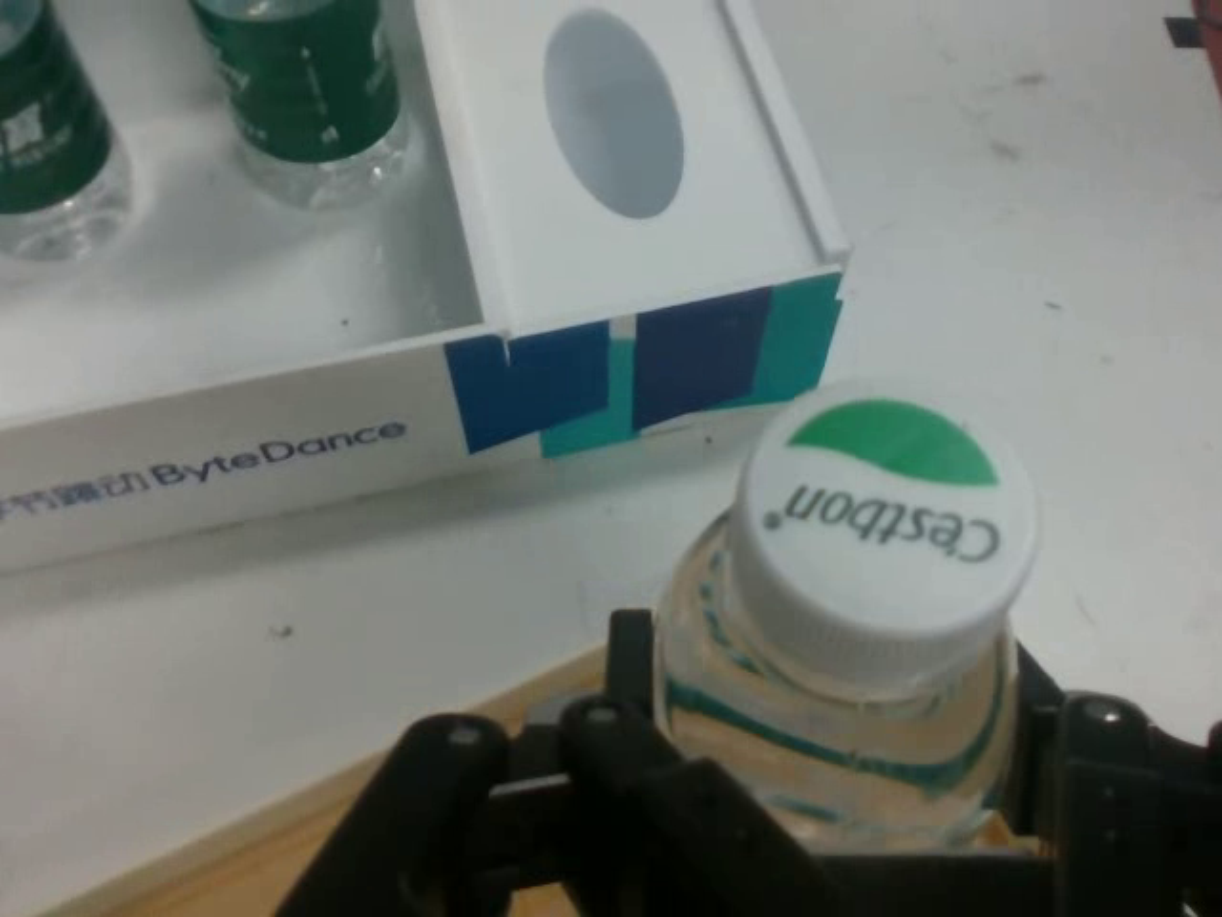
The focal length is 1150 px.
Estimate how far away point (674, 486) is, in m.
0.39
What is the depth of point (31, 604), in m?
0.37
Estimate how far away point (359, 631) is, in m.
0.37
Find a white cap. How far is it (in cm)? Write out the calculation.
Pixel: (884, 524)
Edges: (815, 683), (939, 397)
Size in pixels = √((939 − 815)² + (683 − 397)²) = 312 px
Physical size ≈ 3.8 cm
Depth = focal length × physical size / size in pixels = 1150 × 3.8 / 312 = 14.0 cm
